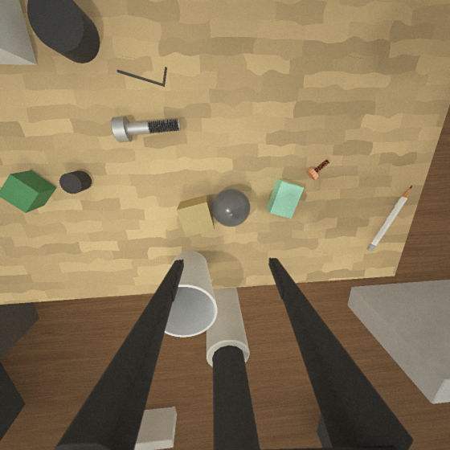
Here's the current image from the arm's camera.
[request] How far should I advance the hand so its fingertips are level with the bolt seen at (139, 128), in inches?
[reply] I'd say 5.9 inches.
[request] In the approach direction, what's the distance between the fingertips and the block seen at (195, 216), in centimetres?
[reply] Approx. 13.3 centimetres.
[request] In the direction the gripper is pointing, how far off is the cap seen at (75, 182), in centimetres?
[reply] 13.8 centimetres in the pointing direction.
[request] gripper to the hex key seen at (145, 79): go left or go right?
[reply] Left for the hex key seen at (145, 79).
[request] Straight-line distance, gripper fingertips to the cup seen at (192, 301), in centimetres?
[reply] 19.6 centimetres in a straight line.
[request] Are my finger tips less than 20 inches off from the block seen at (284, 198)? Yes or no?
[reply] Yes.
